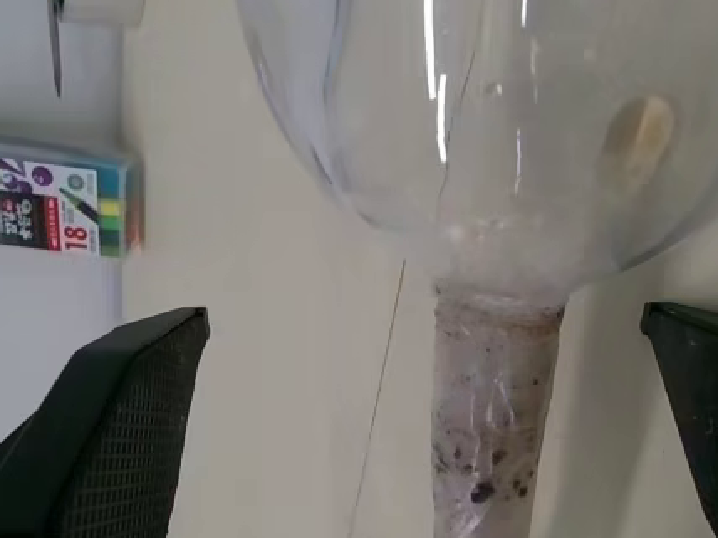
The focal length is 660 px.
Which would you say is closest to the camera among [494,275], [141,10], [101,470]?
[101,470]

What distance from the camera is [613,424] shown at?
11.1 cm

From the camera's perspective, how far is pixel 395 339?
175 millimetres

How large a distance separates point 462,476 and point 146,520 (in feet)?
0.15

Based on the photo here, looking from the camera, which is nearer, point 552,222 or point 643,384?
point 552,222

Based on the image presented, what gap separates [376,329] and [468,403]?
93 mm

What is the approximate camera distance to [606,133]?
2.78 inches

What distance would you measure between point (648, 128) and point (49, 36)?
0.45m

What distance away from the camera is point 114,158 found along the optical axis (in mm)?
421

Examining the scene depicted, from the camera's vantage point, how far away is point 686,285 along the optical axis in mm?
98

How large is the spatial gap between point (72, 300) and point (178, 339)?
49.5cm

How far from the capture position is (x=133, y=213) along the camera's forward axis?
1.462 feet

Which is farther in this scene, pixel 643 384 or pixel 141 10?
pixel 141 10

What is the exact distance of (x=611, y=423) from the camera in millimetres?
111

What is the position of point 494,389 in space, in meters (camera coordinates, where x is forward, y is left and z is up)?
(0.089, -0.018, -0.016)

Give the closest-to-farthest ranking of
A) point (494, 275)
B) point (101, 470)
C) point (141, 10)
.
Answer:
1. point (101, 470)
2. point (494, 275)
3. point (141, 10)

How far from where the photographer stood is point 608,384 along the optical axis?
0.364ft

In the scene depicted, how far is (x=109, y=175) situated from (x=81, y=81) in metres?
0.08

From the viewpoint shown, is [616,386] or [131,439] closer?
[131,439]

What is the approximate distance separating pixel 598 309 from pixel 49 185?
39.2 cm

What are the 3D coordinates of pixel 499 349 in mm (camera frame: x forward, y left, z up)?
(87, -19, -11)

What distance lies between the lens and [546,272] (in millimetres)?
81

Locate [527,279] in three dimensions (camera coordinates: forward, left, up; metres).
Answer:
(0.087, -0.022, -0.001)
